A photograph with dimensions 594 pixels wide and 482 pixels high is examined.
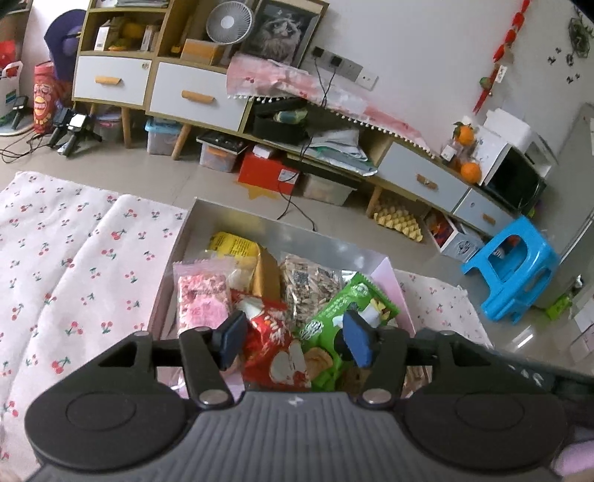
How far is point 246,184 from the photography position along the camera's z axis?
1.054 m

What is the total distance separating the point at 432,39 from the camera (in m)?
0.864

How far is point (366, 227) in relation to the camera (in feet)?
3.821

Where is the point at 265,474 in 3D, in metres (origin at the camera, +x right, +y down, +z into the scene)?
(-0.005, 0.039, 0.037)

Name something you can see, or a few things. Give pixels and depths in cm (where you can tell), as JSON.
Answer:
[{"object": "blue stool", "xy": [516, 267]}, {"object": "white cherry-print cloth", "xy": [74, 260], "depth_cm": 21.2}, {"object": "red box", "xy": [267, 172], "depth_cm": 102.9}, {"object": "red snack pack", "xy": [274, 348], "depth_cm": 16.9}, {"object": "pink box", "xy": [386, 274], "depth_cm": 33.9}, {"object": "green pack", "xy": [342, 308]}]

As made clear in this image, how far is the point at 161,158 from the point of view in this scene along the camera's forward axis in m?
0.983

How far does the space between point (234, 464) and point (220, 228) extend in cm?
27.8

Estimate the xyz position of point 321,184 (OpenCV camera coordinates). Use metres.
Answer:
(0.110, -0.276, 1.110)

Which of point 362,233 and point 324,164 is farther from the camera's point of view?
point 362,233

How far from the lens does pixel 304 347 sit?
0.649 feet

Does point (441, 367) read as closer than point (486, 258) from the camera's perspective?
Yes

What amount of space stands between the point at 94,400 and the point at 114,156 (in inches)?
45.44

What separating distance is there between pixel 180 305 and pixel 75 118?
112.9 centimetres

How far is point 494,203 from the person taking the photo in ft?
3.665

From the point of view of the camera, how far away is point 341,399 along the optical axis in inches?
2.30

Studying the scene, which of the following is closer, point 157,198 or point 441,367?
point 441,367

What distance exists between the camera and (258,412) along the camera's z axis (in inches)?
2.12

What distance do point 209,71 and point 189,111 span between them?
0.168 m
